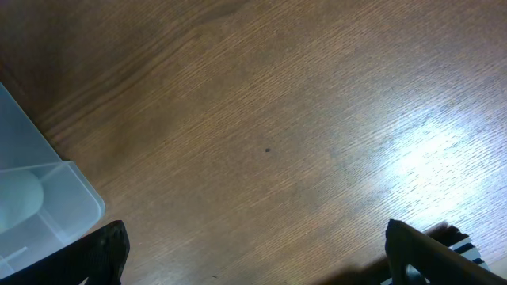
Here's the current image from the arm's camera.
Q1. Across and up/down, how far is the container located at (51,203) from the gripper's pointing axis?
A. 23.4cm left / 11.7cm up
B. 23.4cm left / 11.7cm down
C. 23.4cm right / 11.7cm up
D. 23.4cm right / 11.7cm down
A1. B

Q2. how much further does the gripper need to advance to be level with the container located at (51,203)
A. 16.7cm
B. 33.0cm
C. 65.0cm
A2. A

